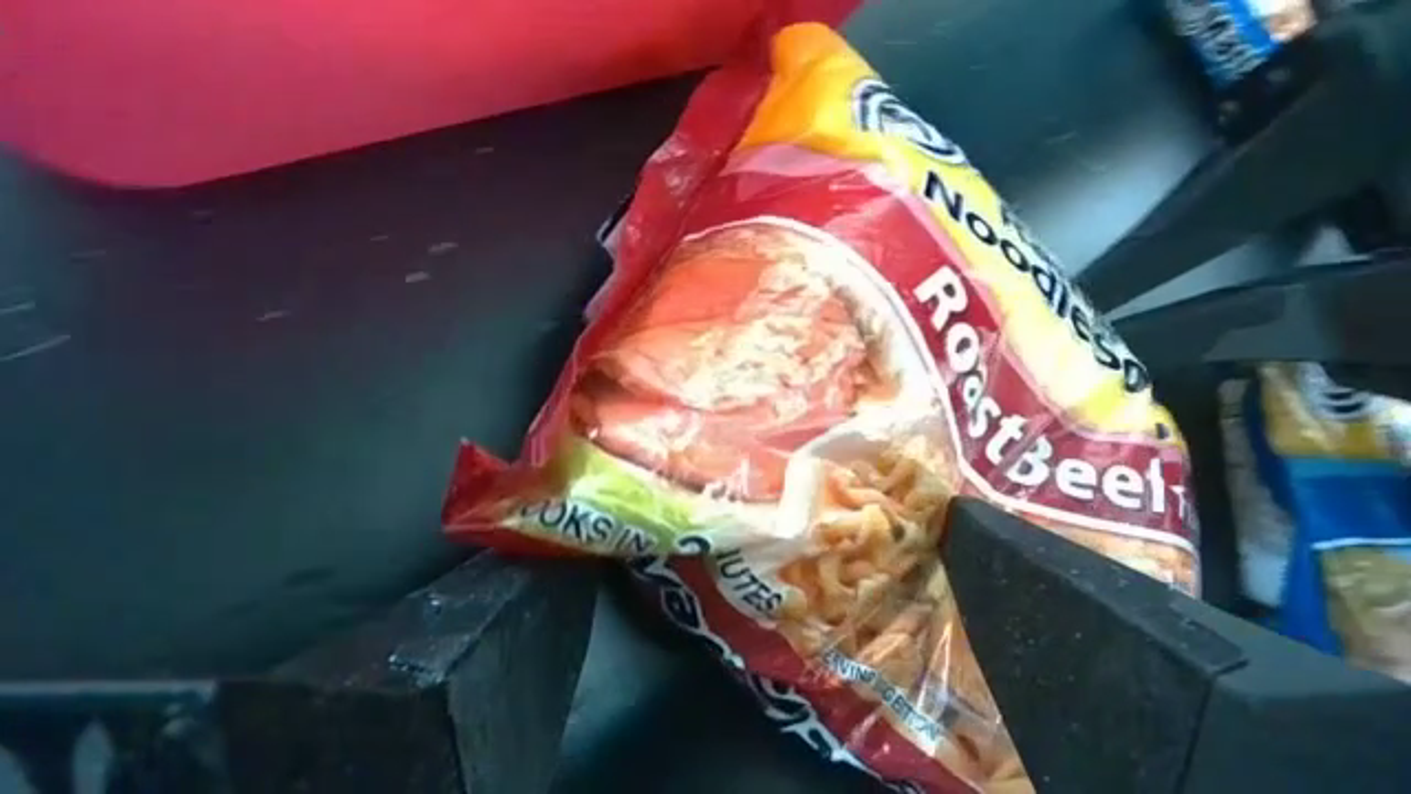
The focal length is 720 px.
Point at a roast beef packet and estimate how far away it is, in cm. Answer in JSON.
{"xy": [882, 486], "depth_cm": 9.9}
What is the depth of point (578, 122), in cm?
14.0
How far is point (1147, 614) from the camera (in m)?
0.069
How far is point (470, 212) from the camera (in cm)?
12.6
